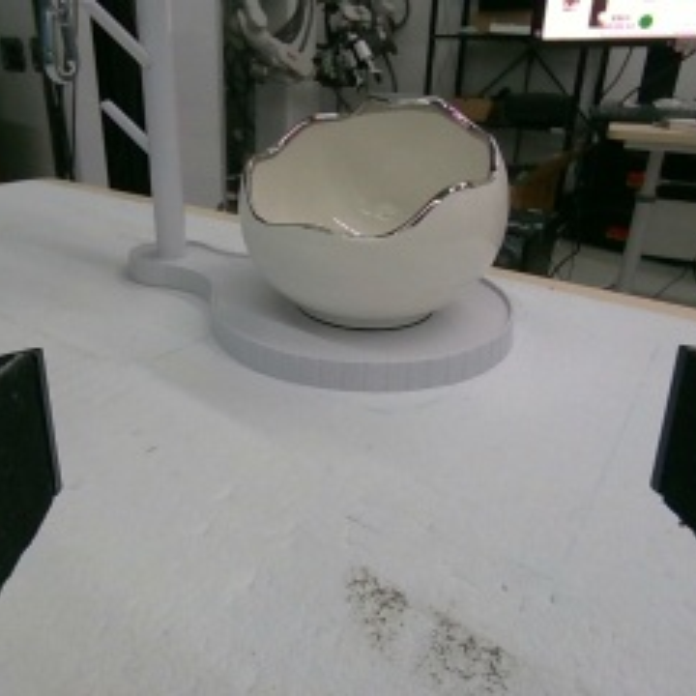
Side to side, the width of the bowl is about 12 cm.
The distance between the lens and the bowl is 36 cm.
